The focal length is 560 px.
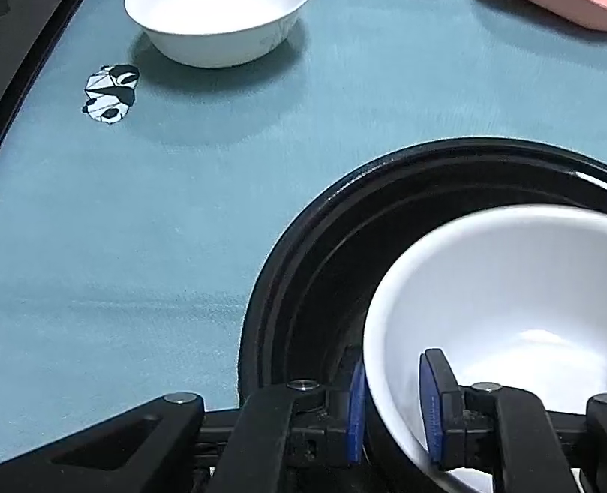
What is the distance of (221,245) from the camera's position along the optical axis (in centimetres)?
21.6

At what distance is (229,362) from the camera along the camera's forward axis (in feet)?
0.61

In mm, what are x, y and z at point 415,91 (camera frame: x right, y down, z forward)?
(55, -78, 271)

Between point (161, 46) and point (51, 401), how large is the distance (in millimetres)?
170

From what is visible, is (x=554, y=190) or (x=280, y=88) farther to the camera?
(x=280, y=88)

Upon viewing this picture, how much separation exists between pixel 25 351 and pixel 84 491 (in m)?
0.14

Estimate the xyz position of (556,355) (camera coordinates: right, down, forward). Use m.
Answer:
(0.083, 0.037, 0.171)

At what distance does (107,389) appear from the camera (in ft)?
0.59

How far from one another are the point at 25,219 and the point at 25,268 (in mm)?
27

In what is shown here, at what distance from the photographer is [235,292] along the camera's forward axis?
204 mm

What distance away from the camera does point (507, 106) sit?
26.5 cm

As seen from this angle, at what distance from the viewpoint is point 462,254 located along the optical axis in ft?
0.54

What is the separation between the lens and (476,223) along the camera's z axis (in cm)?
16.2

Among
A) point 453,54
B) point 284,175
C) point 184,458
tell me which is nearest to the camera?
point 184,458

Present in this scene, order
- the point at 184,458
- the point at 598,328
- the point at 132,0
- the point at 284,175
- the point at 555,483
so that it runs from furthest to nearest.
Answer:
1. the point at 132,0
2. the point at 284,175
3. the point at 598,328
4. the point at 184,458
5. the point at 555,483

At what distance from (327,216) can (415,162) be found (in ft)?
0.12

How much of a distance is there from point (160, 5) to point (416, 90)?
14.5cm

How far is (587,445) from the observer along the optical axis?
0.09m

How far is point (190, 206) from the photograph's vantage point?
0.750 feet

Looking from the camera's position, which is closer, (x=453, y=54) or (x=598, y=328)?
(x=598, y=328)

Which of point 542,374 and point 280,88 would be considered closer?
point 542,374

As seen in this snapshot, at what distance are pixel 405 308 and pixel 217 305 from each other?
0.250 feet

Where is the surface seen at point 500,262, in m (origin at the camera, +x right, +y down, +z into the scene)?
(0.061, 0.005, 0.168)
